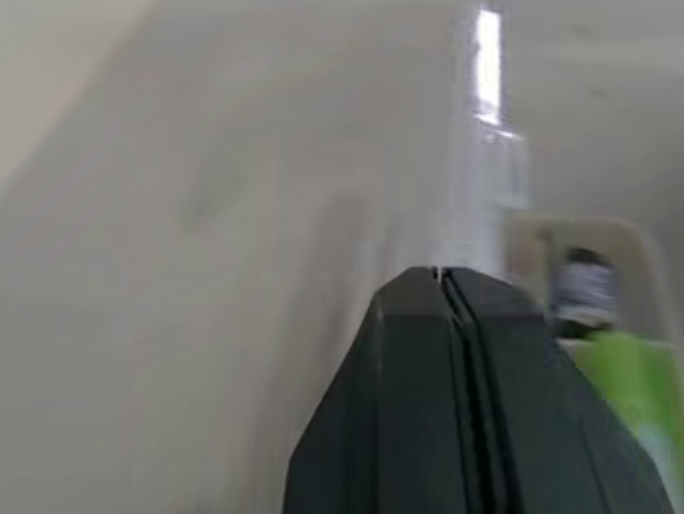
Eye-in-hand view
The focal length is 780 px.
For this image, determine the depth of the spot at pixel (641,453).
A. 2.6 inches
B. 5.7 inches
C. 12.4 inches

A.

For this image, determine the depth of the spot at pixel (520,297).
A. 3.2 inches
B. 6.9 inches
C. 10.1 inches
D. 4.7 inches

A.

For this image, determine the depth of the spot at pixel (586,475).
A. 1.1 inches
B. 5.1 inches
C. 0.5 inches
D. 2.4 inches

D.

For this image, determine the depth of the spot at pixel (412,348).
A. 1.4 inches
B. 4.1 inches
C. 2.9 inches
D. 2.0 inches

C.

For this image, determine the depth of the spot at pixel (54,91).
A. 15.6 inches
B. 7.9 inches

A.

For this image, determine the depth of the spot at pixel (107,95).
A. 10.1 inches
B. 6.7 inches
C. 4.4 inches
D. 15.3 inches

D.

